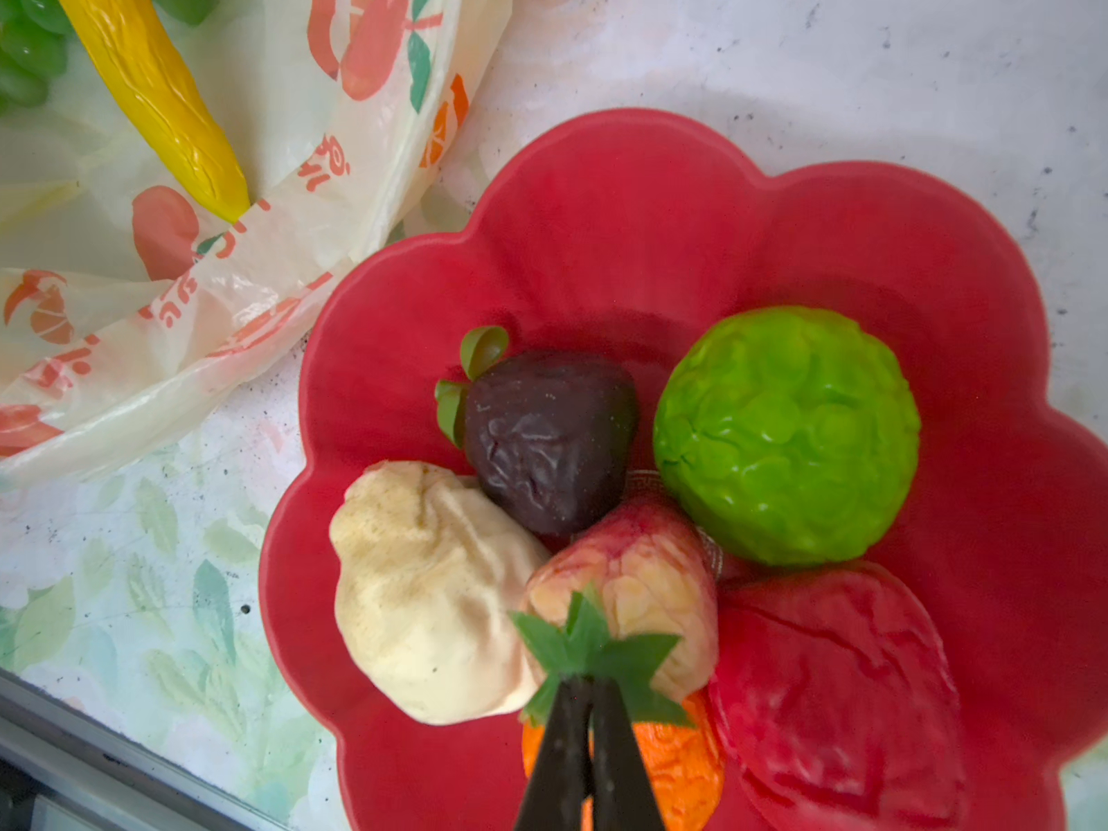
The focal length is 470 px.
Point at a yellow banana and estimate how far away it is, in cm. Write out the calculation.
Location: (122, 36)
Edge pixels: (130, 120), (195, 84)
Size in pixels = sqrt((195 - 130)^2 + (120 - 84)^2) = 74 px
Physical size ≈ 2.6 cm
Depth = focal length * physical size / size in pixels = 470 * 2.6 / 74 = 16.5 cm
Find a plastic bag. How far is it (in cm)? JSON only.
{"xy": [76, 382], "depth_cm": 15.2}
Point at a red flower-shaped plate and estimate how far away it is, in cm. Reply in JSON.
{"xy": [630, 235], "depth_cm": 15.1}
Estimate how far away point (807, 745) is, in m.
0.114
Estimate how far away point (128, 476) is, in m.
0.232
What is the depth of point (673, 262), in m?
0.154
